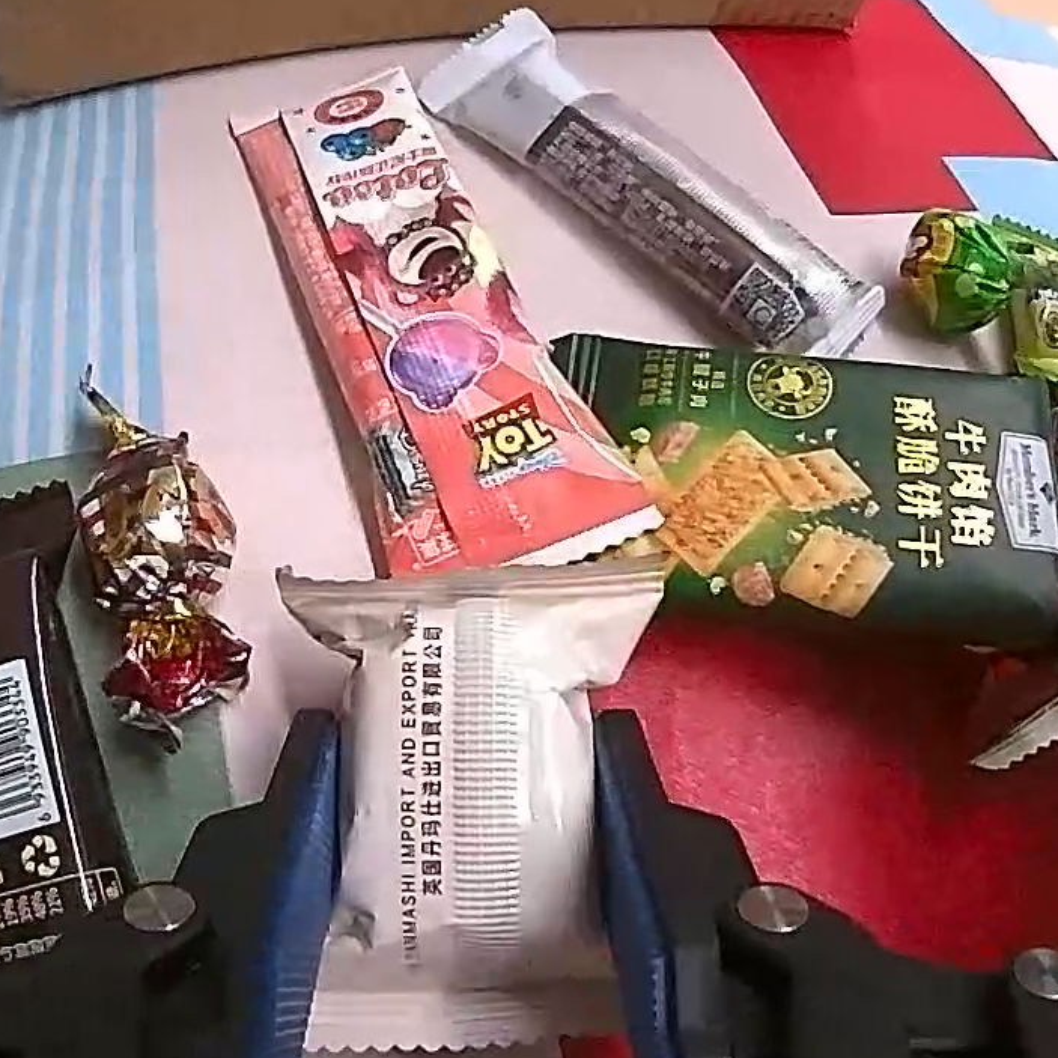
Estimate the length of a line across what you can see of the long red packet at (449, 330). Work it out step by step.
Physical size ≈ 3.2 cm
Endpoints: (345, 392), (513, 293)
Apparent size = √((513 - 345)² + (392 - 293)²) = 195 px
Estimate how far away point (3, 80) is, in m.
0.176
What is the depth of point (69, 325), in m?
0.160
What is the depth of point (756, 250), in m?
0.160
